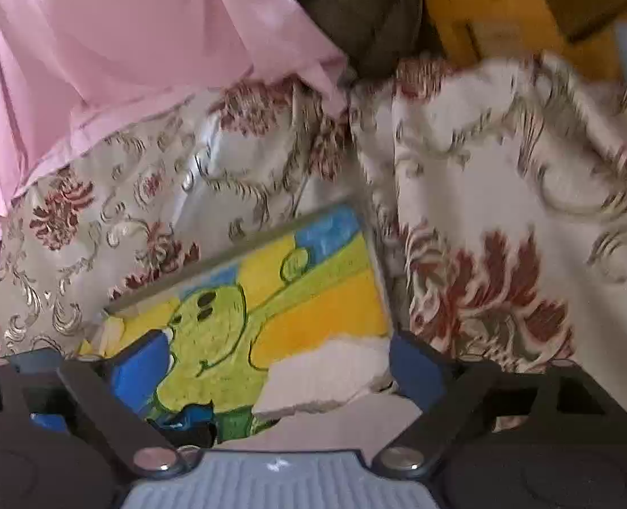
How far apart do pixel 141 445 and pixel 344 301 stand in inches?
10.65

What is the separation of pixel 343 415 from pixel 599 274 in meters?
0.135

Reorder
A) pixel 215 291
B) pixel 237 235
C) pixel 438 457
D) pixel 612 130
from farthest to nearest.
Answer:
1. pixel 237 235
2. pixel 215 291
3. pixel 612 130
4. pixel 438 457

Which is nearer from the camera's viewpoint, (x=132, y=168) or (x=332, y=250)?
(x=332, y=250)

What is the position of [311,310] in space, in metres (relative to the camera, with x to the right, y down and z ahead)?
(-0.002, 0.045, 0.335)

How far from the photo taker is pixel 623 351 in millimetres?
143

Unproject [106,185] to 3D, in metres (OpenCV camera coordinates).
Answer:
(-0.313, -0.103, 0.577)

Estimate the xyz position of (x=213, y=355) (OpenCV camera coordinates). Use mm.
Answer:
(-84, 87, 345)

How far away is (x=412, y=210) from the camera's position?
0.275 meters

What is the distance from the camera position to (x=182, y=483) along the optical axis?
5.1 centimetres

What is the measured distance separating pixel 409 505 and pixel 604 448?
3.5 cm

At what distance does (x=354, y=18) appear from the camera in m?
0.522

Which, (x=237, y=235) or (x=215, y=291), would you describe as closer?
(x=215, y=291)

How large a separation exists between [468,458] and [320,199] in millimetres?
425

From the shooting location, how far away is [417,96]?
372mm

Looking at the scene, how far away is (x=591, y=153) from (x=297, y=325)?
0.241 metres

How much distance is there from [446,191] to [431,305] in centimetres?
10.7

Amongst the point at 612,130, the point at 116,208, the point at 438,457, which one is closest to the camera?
the point at 438,457

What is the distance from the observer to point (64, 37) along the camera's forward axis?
0.728 metres

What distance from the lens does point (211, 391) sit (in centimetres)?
30.4

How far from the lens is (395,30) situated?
20.15 inches

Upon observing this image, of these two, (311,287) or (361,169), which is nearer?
(311,287)

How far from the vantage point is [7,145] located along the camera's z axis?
0.775m
